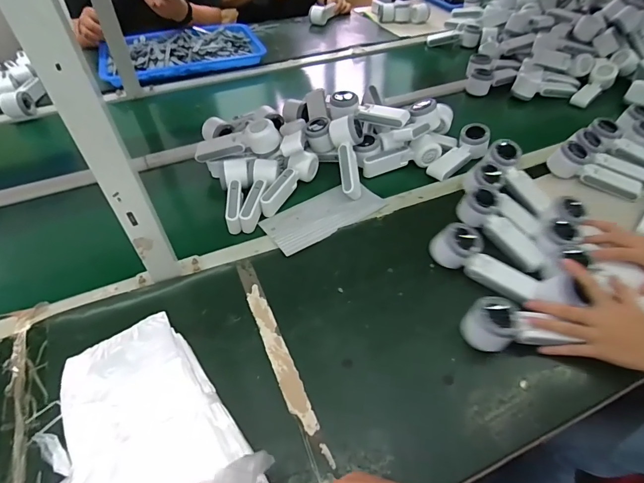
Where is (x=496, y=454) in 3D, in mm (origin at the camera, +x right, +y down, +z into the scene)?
(201, 245, 439)

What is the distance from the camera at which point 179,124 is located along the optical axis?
1.213 meters

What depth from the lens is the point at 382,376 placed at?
498mm

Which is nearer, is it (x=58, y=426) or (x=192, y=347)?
(x=58, y=426)

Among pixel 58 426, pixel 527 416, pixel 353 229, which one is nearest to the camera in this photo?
pixel 58 426

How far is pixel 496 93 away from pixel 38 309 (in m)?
1.111

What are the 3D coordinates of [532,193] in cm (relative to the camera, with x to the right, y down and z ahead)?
(37.5, -8.6, 68.1)

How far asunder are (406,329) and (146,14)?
5.255 feet

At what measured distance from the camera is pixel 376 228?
67.1 cm

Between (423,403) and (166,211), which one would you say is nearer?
(423,403)

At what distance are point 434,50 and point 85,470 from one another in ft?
4.979

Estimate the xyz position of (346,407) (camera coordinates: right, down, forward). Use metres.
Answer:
(0.030, 0.206, 0.472)

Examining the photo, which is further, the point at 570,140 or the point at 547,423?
the point at 570,140

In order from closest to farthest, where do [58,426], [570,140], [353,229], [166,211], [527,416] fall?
1. [58,426]
2. [527,416]
3. [353,229]
4. [570,140]
5. [166,211]

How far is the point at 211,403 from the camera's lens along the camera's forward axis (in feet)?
1.447

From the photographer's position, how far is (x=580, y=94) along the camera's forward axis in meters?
0.962

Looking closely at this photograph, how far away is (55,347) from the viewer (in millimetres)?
513

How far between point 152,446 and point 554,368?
497mm

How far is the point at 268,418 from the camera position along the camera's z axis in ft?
1.516

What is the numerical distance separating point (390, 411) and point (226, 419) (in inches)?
7.68

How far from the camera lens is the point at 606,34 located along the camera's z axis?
3.256 feet

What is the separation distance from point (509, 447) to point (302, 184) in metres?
0.543

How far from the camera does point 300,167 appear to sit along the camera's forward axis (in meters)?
0.737
